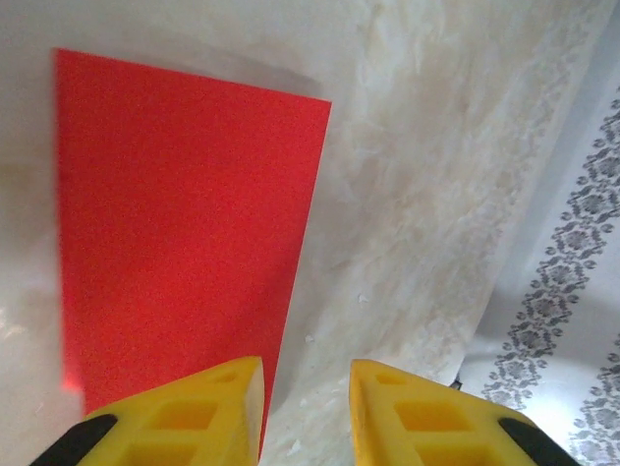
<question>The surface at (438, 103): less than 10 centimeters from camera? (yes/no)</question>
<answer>no</answer>
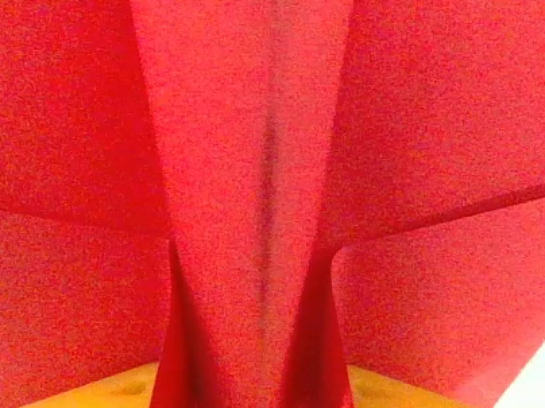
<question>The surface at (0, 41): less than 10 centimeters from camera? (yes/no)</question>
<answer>yes</answer>
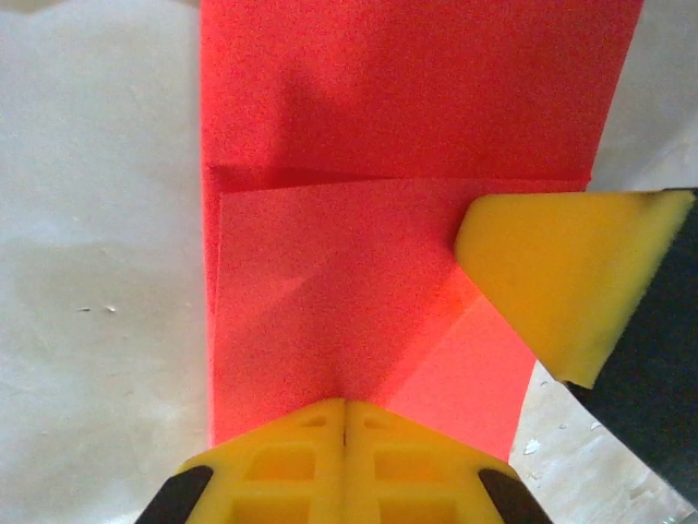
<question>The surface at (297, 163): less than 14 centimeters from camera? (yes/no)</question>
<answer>yes</answer>
